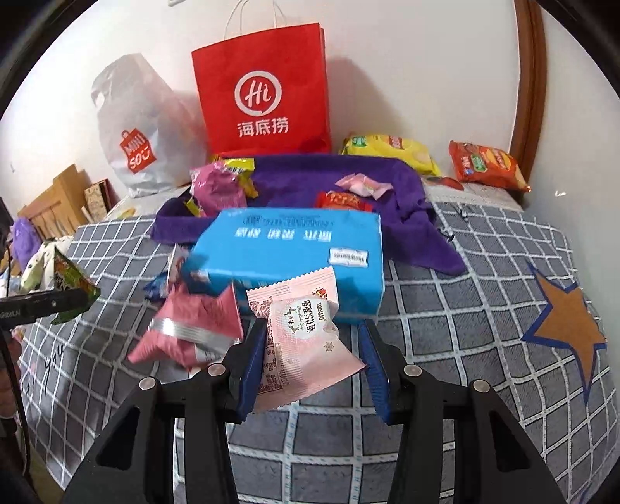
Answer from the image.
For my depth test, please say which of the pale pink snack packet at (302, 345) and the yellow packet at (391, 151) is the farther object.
the yellow packet
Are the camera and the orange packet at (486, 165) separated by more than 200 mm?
yep
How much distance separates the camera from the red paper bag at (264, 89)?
324 mm
